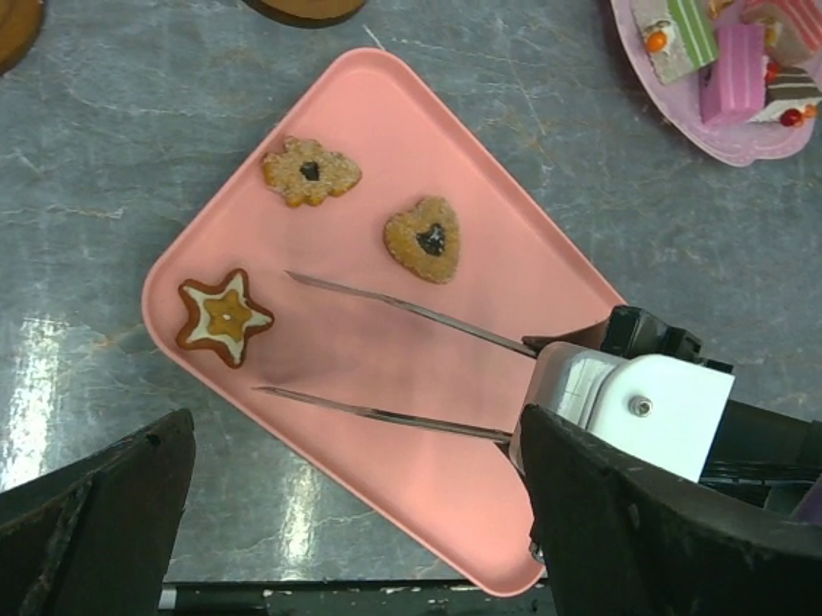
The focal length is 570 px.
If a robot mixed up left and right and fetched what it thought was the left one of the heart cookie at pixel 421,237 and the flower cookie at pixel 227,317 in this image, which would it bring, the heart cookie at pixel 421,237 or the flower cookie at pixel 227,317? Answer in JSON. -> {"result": "the heart cookie"}
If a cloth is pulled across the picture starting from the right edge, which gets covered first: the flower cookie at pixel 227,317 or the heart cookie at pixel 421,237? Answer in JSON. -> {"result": "the heart cookie"}
